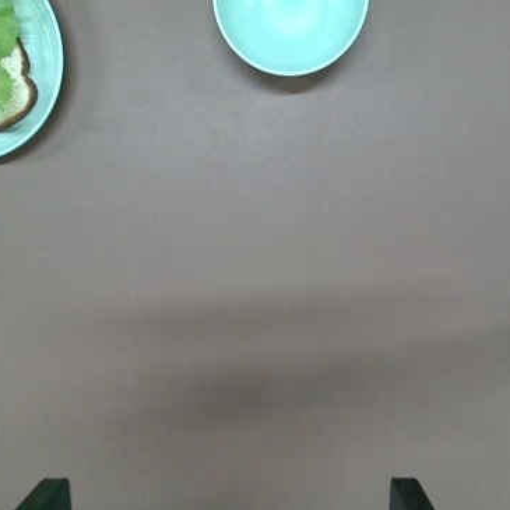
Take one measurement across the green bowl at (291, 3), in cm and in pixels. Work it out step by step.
Physical size: about 13.6 cm
Edges: (214, 9), (366, 9)
Apparent size = 366 - 214 = 152 px
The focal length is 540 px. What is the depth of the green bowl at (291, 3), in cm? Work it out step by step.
Distance from the camera = focal length * physical size / apparent size = 540 * 13.6 / 152 = 48.3 cm
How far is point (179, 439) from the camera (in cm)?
59.8
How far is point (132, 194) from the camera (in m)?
0.549
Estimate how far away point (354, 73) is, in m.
0.528
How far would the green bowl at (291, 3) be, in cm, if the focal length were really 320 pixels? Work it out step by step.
Distance from the camera = focal length * physical size / apparent size = 320 * 13.6 / 152 = 28.6 cm
